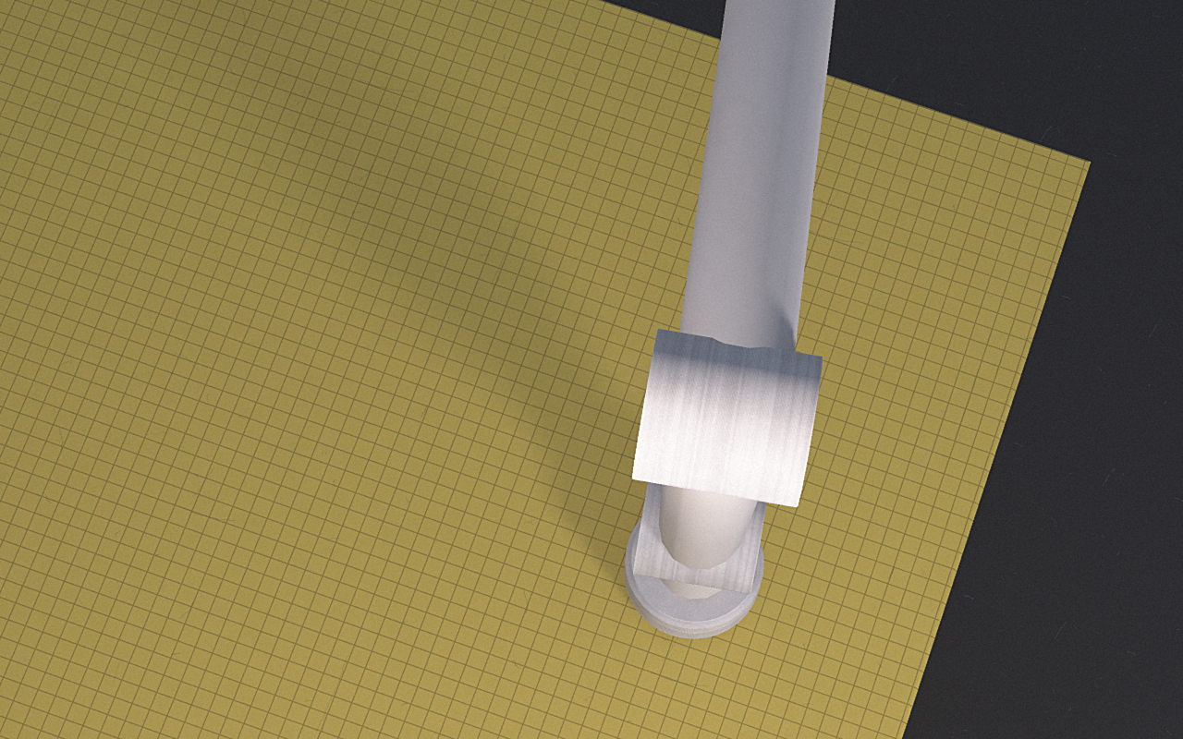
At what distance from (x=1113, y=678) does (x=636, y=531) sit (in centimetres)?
84.3

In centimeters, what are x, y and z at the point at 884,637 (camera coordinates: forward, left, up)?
(205.2, -19.4, -17.8)

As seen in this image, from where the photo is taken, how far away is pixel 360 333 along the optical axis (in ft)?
6.936

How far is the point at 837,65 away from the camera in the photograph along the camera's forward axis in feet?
9.608

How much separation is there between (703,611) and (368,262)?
1.124 ft

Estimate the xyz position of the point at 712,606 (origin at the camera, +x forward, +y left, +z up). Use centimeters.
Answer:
(202.1, -7.9, -15.5)

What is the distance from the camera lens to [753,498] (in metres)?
1.392

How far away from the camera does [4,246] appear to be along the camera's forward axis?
2130 millimetres

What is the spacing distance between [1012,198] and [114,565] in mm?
666

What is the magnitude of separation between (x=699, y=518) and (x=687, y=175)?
1.920 ft

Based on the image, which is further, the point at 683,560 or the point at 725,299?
the point at 683,560

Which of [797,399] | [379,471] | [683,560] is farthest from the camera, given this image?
[379,471]

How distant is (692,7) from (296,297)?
3.032 feet

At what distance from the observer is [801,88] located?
148.3 cm

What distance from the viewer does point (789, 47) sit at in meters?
1.492

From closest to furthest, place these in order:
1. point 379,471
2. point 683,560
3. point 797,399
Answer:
point 797,399, point 683,560, point 379,471

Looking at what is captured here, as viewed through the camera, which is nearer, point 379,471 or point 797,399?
point 797,399

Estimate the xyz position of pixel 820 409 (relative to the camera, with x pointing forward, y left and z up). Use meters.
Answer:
(2.103, -0.155, -0.027)

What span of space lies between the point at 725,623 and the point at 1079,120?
104.3 centimetres

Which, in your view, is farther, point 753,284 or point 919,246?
point 919,246

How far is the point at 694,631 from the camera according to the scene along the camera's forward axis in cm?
202.6

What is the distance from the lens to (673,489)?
5.166ft

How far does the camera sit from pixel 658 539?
1932 mm
